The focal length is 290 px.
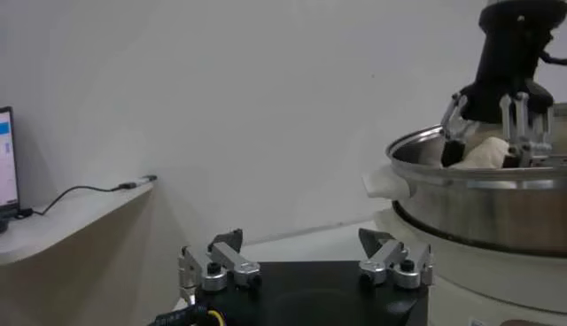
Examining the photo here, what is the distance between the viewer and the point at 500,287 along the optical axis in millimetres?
259

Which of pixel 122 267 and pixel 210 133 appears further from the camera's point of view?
pixel 122 267

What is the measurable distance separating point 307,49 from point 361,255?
43.9 centimetres

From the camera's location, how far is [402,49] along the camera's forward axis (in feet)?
2.003

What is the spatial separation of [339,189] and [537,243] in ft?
1.540

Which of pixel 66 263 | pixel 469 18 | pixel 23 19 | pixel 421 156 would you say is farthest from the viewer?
pixel 66 263

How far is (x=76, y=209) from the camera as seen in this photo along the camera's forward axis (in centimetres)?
56.9

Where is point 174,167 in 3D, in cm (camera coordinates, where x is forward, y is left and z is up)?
(70.4, 27.0, -0.5)

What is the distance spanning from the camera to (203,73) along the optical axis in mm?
650

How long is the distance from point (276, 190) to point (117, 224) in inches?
16.81

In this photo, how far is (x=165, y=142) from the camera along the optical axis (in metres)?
0.691

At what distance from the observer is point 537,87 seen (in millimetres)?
280

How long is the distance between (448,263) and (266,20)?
0.560m

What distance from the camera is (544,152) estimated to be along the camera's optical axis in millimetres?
265

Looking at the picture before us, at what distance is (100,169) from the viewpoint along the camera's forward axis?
71.7 centimetres

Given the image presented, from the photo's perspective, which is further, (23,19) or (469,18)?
(23,19)

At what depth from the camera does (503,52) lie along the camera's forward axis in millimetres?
283

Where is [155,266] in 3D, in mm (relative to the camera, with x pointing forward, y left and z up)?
(768, 347, -266)

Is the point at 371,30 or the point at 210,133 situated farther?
the point at 210,133

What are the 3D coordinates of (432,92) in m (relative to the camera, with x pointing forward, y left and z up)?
(0.626, -0.317, 0.158)

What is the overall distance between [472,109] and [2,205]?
3.074 ft

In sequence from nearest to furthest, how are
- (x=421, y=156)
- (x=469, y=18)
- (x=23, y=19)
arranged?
(x=421, y=156), (x=469, y=18), (x=23, y=19)

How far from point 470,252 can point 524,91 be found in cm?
15.9
